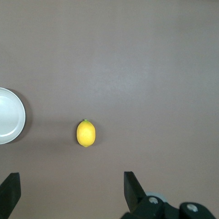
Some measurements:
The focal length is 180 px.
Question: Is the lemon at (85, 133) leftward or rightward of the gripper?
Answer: Right.

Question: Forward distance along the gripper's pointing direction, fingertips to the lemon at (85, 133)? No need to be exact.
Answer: 40 centimetres.

